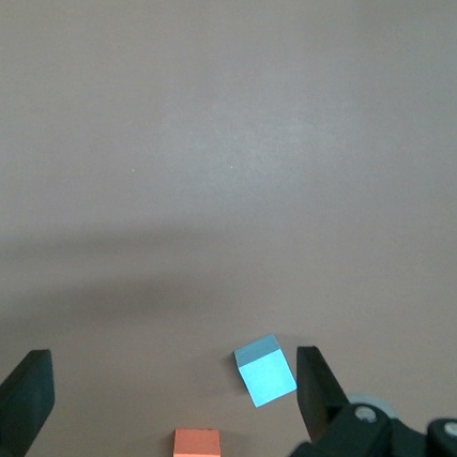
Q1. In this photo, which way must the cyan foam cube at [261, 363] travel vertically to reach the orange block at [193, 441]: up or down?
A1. down

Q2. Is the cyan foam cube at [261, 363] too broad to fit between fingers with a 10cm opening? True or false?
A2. false

